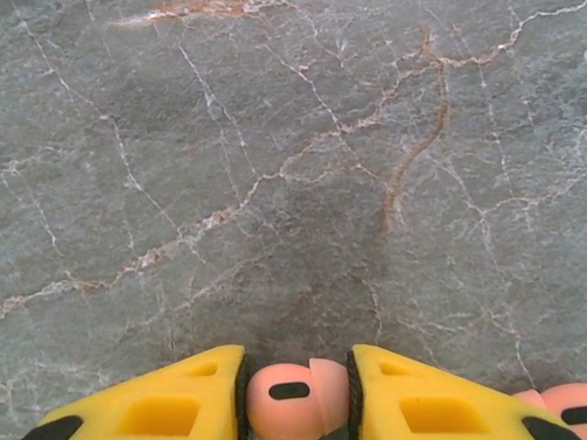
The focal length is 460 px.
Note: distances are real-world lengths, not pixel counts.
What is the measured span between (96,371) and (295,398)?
0.044 metres

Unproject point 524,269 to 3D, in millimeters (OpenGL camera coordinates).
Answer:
(49, -10, -95)

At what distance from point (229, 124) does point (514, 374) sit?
8.0cm

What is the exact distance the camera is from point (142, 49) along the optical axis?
0.331ft

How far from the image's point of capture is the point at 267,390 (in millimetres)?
88

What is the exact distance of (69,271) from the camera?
0.100 metres

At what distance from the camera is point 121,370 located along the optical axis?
0.324 ft

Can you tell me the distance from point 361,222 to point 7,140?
0.266ft

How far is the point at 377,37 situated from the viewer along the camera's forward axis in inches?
3.87

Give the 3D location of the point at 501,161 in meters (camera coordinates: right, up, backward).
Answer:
(0.044, 0.013, -0.096)

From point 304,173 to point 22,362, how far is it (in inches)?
2.88

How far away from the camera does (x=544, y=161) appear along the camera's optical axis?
96 mm

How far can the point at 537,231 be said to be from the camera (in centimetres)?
9.5

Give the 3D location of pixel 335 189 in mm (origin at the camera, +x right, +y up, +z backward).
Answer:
(9, 7, -98)

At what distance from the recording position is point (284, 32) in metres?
0.100

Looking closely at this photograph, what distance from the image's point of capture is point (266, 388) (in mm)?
88

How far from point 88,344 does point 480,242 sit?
3.40 inches

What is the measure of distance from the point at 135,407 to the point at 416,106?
0.078 m
